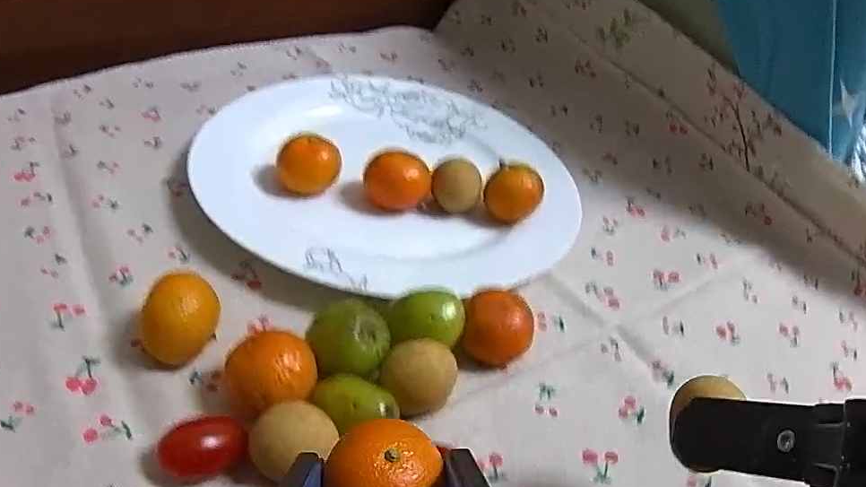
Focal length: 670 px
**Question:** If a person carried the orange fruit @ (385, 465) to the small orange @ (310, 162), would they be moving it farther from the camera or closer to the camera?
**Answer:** Farther

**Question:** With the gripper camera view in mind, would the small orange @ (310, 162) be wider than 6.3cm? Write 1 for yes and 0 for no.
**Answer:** 0

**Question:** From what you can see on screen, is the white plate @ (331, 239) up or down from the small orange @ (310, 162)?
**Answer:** Down

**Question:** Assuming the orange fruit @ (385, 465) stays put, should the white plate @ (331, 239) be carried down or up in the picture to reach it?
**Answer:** Down

